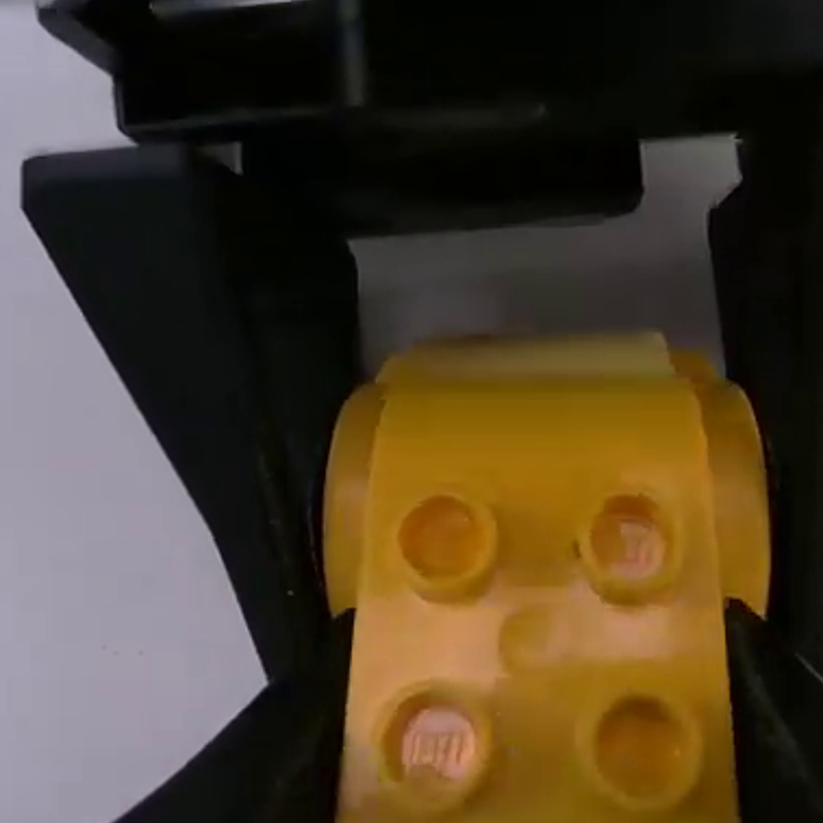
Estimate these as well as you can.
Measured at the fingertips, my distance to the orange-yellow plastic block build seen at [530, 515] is 25 millimeters.
